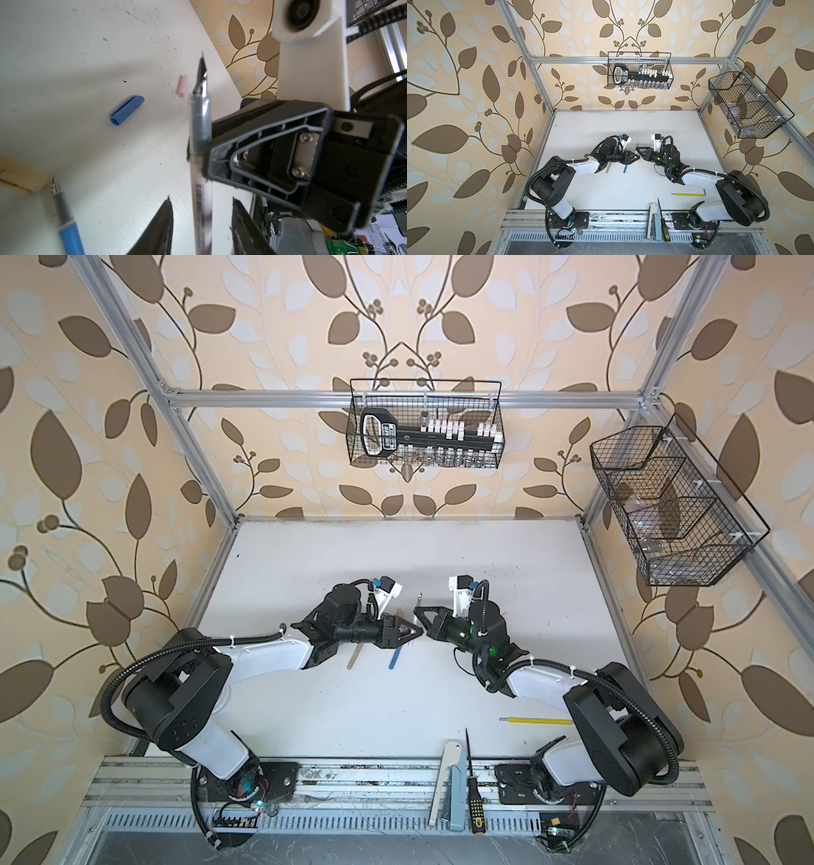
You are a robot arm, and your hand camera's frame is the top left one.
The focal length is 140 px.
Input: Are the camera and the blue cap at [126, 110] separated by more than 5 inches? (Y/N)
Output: Y
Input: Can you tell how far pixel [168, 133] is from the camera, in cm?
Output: 24.9
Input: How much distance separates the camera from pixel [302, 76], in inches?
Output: 4.2
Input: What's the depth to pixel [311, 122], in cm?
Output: 8.4
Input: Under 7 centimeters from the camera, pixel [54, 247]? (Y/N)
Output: N
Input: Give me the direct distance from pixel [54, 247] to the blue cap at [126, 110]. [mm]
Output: 141
